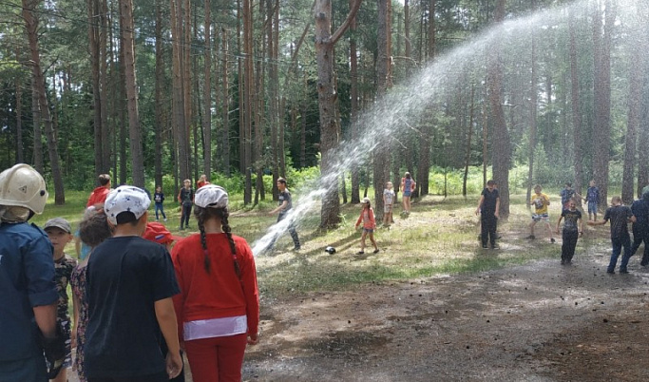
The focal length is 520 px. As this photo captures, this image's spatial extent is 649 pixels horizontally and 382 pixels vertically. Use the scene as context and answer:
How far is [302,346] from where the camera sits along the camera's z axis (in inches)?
266

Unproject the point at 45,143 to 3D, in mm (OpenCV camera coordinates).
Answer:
(-29100, -4900, 54219)

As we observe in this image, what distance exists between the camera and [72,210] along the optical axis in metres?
27.4

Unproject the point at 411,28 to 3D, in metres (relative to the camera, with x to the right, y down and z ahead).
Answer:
(6.17, -11.44, 36.75)

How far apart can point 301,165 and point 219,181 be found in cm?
639

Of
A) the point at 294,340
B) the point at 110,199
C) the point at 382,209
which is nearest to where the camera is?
the point at 110,199

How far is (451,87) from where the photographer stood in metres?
34.8

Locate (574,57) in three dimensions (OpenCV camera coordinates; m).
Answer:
(11.54, -6.16, 24.03)

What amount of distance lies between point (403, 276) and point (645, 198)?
564cm

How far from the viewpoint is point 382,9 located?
65.2 feet

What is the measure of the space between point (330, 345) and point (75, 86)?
56.7 meters

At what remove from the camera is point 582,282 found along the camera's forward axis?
10219 mm

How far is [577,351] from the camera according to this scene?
6238 millimetres

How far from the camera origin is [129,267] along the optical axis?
280cm

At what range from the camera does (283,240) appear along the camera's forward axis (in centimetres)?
1556

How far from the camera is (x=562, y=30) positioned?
4081cm

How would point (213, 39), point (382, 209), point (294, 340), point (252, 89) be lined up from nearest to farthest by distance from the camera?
point (294, 340) → point (382, 209) → point (252, 89) → point (213, 39)

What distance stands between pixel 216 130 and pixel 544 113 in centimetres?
3282

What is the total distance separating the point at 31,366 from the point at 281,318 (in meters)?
5.18

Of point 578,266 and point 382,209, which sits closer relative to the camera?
point 578,266

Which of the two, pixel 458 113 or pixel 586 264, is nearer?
pixel 586 264

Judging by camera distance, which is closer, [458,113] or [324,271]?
[324,271]

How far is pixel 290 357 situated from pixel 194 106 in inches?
1394
